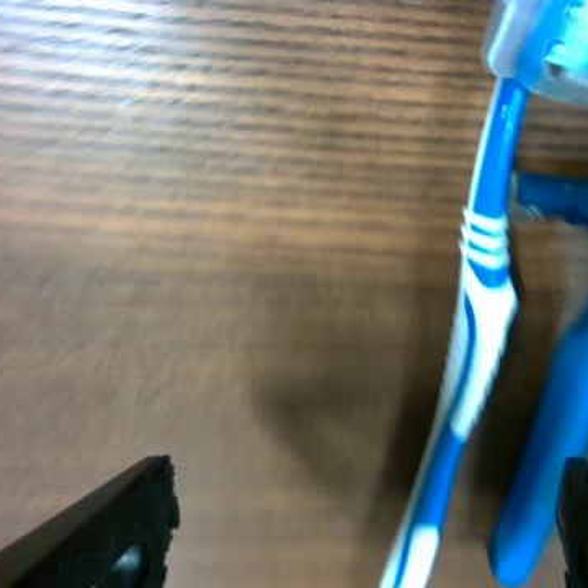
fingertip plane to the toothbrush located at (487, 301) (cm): 3.0
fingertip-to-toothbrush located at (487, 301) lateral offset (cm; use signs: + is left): -2.6
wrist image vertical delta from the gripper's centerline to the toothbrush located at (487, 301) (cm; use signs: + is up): 2.1
